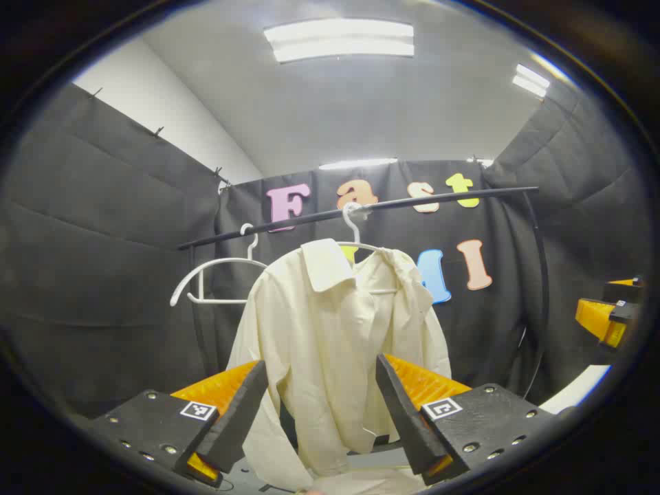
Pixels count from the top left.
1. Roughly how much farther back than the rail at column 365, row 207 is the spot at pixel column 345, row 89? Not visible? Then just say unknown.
about 134.5 cm
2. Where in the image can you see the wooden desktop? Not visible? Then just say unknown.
unknown
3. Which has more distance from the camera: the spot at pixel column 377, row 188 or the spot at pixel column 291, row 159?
the spot at pixel column 291, row 159
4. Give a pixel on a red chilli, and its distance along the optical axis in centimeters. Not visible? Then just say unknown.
unknown
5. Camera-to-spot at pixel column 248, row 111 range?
about 186.9 cm
